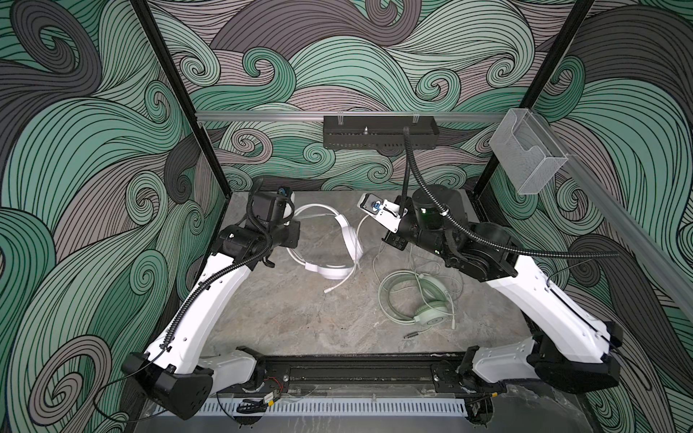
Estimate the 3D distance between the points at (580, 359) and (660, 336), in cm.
37.3
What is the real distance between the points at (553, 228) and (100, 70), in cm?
133.7
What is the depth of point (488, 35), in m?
0.798
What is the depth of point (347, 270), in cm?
66.3
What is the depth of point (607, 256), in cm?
67.7
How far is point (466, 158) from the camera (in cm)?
116.6
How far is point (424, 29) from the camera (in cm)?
79.5
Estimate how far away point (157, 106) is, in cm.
81.7
